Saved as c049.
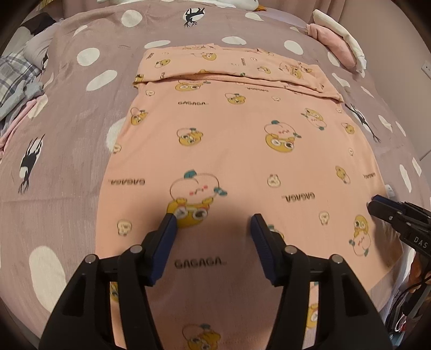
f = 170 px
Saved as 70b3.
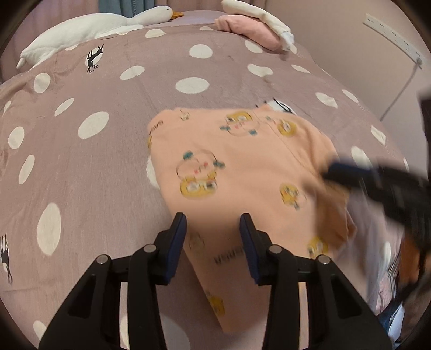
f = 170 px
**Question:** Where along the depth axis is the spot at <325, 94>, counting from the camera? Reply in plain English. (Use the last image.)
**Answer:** The spot at <325, 94> lies at roughly 33.6cm from the camera.

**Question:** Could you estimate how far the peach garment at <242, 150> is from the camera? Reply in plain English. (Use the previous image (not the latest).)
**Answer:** Along the camera's viewing axis, the peach garment at <242, 150> is 15.2cm out.

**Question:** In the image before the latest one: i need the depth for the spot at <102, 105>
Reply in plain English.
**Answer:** In camera coordinates, the spot at <102, 105> has a depth of 17.8cm.

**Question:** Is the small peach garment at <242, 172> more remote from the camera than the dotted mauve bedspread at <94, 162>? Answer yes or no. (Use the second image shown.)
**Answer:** No

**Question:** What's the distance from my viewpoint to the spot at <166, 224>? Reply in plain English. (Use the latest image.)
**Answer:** The distance between the lens and the spot at <166, 224> is 14.8cm.

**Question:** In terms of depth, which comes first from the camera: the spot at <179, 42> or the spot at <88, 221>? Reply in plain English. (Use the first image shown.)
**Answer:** Weighing the spot at <179, 42> against the spot at <88, 221> for camera distance, the nearer is the spot at <88, 221>.

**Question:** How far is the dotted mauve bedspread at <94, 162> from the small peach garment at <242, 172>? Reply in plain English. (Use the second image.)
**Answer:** The dotted mauve bedspread at <94, 162> and the small peach garment at <242, 172> are 19.2cm apart.

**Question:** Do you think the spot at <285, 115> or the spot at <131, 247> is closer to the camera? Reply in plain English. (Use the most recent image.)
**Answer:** Looking at the spot at <285, 115> and the spot at <131, 247>, what sits nearer the lens is the spot at <131, 247>.

